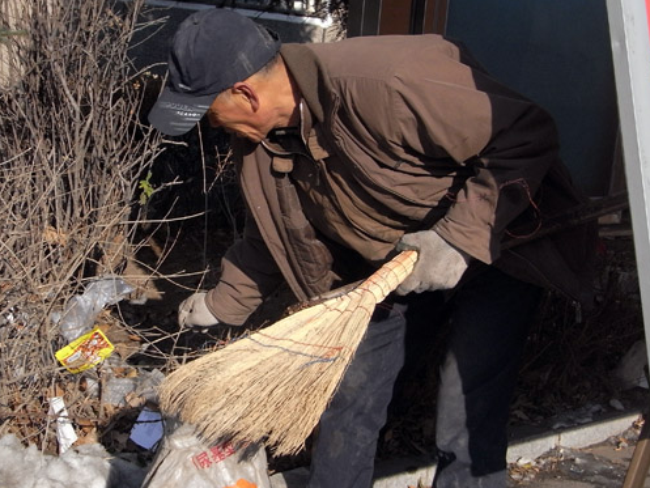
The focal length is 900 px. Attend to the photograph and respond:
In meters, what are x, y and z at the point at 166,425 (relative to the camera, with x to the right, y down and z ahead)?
(-0.46, 0.52, 2.62)

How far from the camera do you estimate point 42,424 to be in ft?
11.3

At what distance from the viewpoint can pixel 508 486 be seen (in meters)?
3.93

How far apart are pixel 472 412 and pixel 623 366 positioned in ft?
8.79

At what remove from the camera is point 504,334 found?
2.70m

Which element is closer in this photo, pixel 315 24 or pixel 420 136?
pixel 420 136

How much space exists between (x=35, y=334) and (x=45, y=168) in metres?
0.95

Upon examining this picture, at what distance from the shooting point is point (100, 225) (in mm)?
3730

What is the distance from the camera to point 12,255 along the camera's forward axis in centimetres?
331

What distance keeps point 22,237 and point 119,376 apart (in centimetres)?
76

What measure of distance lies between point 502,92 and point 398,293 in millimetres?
689

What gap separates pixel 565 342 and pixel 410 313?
2048 millimetres

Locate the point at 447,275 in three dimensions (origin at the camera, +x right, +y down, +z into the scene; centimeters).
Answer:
(33, 8, 244)

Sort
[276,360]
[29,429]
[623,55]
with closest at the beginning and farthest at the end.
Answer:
[623,55], [276,360], [29,429]

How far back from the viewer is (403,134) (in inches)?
100.0

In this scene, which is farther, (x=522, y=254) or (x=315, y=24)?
(x=315, y=24)

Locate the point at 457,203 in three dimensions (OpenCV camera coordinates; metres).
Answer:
(0.37, -0.11, 2.49)

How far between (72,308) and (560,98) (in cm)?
265

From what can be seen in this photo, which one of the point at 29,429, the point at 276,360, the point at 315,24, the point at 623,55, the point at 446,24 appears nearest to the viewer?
the point at 623,55

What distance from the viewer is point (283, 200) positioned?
2.99m

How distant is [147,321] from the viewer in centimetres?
475

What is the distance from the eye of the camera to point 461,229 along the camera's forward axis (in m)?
2.44

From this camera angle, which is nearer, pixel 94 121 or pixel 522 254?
pixel 522 254
